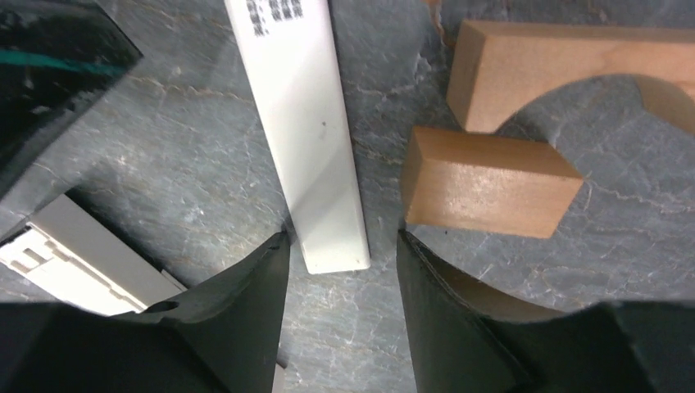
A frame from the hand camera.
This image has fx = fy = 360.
Ignoring sideways offset, the white strip @ column 283, row 33 is ahead of the fingertips along the tool axis by 0.023 m.
Relative to the end effector, the white strip @ column 283, row 33 falls on the left.
